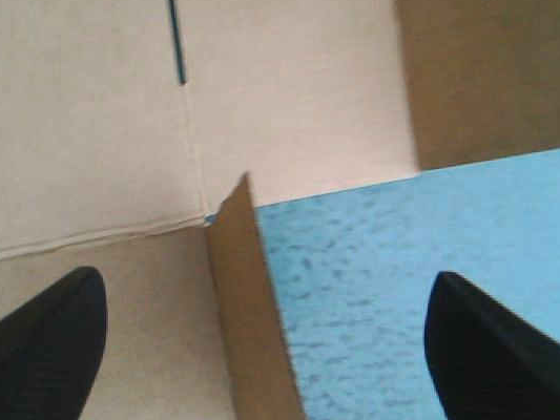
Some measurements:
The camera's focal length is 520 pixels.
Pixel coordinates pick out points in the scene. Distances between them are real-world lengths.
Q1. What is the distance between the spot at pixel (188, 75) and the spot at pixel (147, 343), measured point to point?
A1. 121 mm

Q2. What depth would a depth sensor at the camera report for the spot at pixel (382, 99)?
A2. 251 mm

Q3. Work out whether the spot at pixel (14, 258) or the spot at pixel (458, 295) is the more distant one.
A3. the spot at pixel (14, 258)

